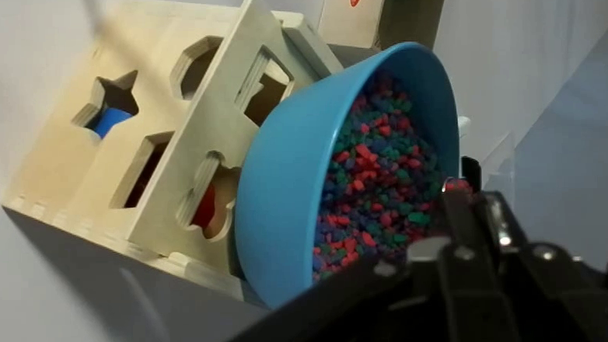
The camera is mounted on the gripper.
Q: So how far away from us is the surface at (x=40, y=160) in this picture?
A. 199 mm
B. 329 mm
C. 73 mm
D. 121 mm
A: B
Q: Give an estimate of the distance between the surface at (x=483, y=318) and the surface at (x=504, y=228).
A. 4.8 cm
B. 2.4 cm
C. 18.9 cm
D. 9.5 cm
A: A
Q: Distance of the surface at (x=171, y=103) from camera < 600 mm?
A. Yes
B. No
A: A
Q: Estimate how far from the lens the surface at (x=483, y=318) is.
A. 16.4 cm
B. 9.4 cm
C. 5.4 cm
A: B
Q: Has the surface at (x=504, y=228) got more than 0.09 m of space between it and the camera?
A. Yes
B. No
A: A
